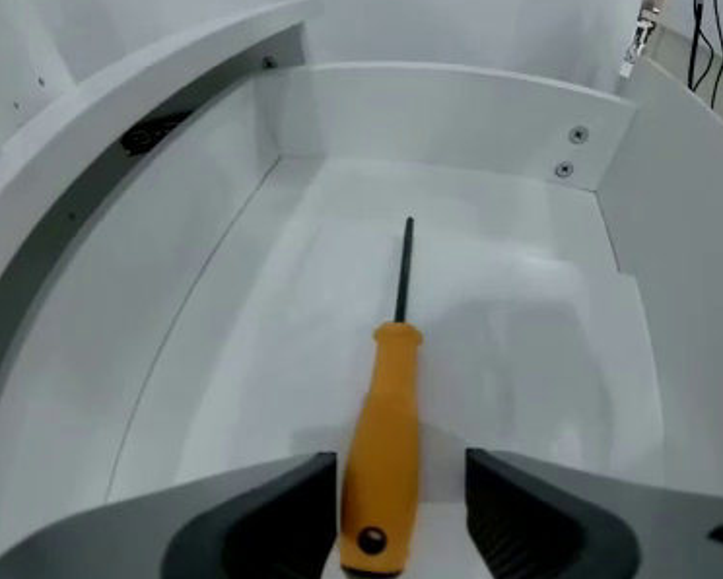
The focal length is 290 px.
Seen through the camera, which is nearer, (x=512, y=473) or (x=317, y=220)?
(x=512, y=473)

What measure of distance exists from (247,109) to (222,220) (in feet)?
0.297

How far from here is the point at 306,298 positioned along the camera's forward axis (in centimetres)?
16.4

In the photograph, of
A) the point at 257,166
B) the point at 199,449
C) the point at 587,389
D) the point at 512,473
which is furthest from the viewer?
the point at 257,166

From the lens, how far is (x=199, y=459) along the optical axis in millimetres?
124

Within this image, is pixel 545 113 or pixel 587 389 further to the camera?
pixel 545 113

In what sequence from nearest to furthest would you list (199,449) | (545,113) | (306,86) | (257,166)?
(199,449)
(545,113)
(306,86)
(257,166)

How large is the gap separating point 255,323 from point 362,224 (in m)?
0.093

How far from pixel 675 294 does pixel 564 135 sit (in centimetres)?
13.7

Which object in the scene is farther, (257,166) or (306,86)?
(257,166)

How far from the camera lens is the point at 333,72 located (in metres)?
0.192

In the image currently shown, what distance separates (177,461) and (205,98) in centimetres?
30.5

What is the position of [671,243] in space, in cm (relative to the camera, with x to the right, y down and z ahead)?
(15.7, -2.7, 10.2)

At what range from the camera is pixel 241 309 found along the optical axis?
0.170m

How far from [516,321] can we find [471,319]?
0.023 m

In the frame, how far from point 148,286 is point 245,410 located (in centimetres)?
9.2

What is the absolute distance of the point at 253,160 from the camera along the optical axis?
0.753ft

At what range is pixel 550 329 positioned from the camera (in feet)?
0.412

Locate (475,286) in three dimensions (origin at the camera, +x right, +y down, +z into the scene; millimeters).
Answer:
(60, -2, 147)

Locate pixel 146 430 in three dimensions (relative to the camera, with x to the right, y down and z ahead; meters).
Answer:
(-0.120, 0.074, 0.136)

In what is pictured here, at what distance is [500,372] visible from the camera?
4.71 inches

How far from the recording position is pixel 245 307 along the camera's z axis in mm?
171

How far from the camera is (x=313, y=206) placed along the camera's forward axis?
21.3 cm
